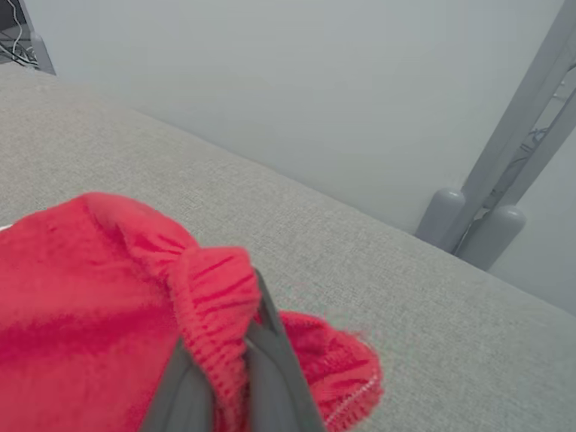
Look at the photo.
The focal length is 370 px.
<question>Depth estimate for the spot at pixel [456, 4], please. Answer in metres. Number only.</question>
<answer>0.42</answer>
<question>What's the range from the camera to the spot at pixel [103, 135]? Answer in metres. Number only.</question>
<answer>0.34</answer>
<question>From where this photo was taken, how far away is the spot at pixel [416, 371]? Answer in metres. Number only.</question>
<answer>0.20</answer>
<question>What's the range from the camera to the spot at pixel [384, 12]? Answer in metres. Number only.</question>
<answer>0.46</answer>
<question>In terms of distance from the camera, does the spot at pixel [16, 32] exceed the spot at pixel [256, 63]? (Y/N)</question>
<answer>Y</answer>
